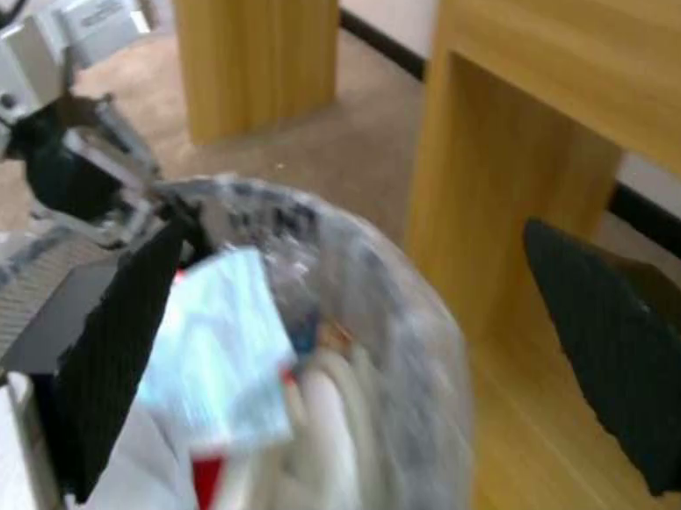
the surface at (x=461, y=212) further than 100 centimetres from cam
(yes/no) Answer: No
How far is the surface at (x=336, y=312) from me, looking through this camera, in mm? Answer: 264 millimetres
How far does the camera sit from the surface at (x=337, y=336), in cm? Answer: 26.2 centimetres
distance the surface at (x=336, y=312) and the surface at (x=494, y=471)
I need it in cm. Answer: 32.8 centimetres
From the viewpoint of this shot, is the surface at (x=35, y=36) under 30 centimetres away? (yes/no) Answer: Yes
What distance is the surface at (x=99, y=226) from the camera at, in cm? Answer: 23.8 centimetres
